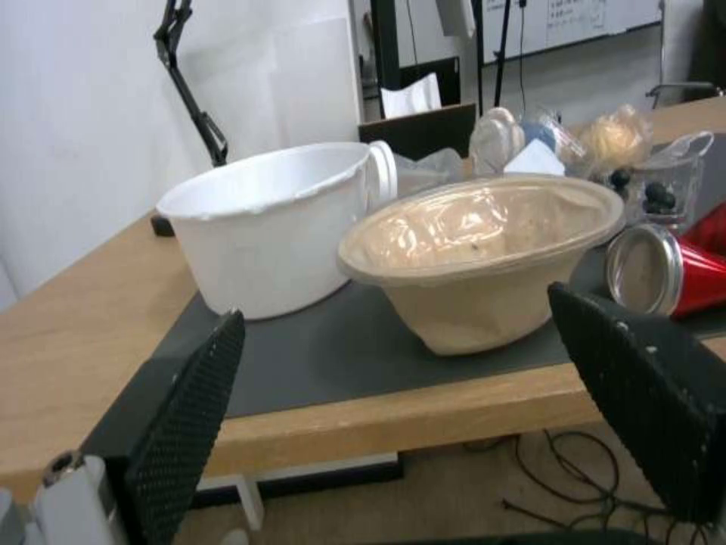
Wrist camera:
the tan bowl located at column 424, row 254 physical width: 15.7 cm
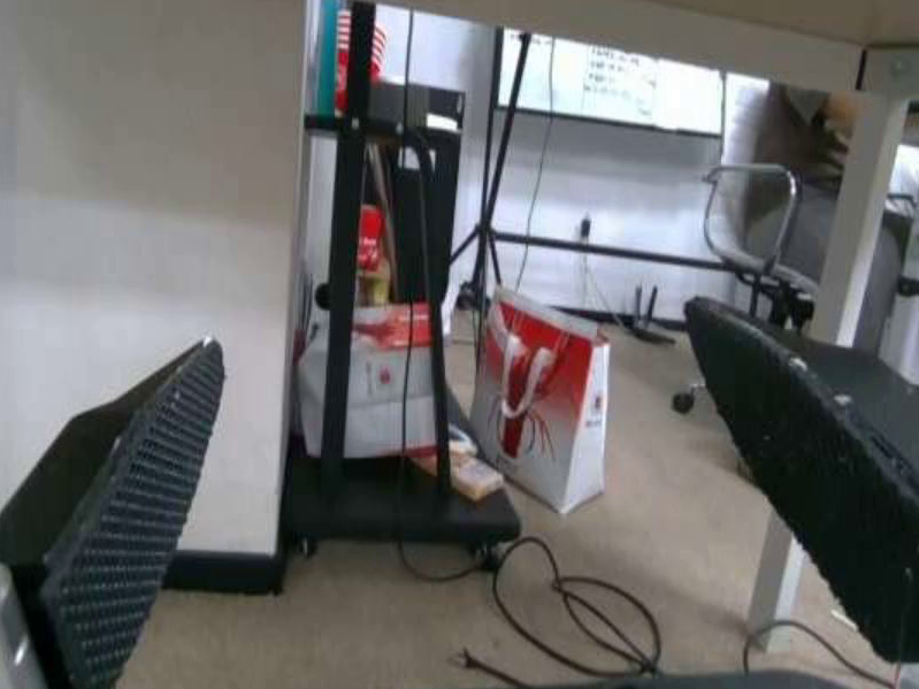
the clutter located at column 540, row 399 physical width: 30.7 cm
